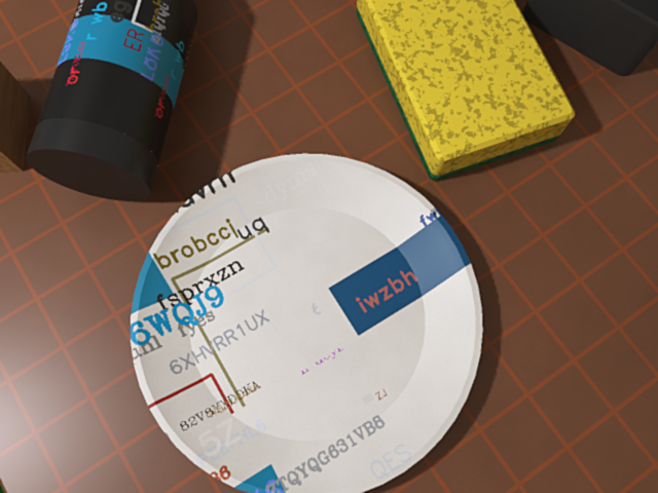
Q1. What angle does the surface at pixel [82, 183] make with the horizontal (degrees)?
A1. 90°

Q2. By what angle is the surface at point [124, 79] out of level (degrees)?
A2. 30°

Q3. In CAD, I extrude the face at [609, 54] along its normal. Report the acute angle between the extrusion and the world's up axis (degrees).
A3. 90°

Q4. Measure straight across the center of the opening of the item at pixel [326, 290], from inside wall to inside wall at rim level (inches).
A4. 6 inches

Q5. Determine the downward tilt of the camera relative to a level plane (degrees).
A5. 73°

